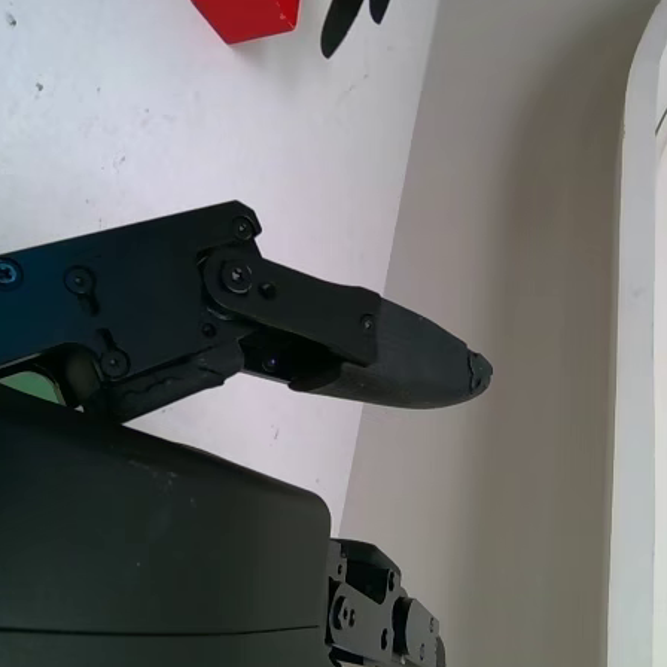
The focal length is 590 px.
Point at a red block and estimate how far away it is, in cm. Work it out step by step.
Location: (240, 18)
Edges: (207, 20), (297, 20)
Size in the image = 297 - 207 = 90 px
Real size ≈ 5.6 cm
Depth = focal length × real size / size in the image = 590 × 5.6 / 90 = 36.7 cm
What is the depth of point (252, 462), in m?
0.466
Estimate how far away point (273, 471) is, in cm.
49.9
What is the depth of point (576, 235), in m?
0.731
